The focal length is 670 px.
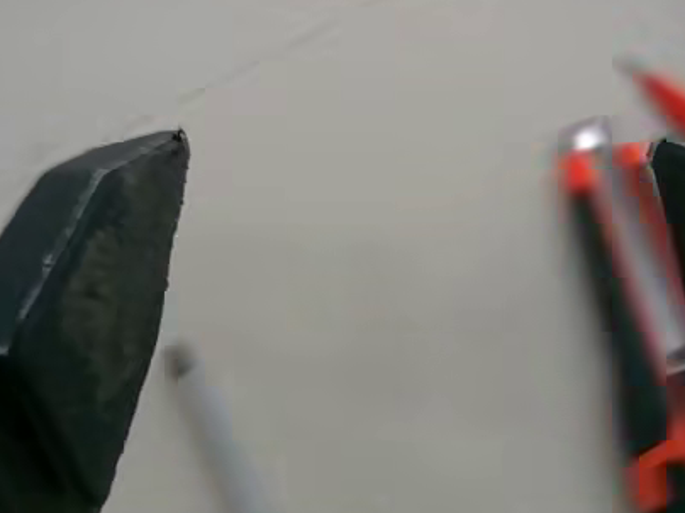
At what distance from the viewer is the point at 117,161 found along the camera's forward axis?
0.254 ft

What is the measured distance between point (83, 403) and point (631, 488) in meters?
0.114

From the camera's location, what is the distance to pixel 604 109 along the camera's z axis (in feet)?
0.690

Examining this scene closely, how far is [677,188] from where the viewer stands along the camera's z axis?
88 millimetres

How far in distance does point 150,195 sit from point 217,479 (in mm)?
96

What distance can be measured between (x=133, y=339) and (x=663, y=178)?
0.244 feet

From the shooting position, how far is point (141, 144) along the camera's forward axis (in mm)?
88

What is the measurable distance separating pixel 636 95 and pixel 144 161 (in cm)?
18.1

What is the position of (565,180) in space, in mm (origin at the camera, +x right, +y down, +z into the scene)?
(67, -23, 195)

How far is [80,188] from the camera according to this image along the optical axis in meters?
0.071

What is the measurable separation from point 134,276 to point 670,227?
2.80 inches

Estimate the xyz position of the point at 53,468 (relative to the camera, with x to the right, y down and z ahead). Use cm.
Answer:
(-2.7, 2.0, 6.7)

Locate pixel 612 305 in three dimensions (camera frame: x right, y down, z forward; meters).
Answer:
(0.066, 0.012, 0.159)

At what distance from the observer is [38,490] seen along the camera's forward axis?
67mm

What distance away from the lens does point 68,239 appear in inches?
2.56

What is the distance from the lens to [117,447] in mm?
75

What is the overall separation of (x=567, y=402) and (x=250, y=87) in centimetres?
18.6

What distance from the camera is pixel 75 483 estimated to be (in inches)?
2.70
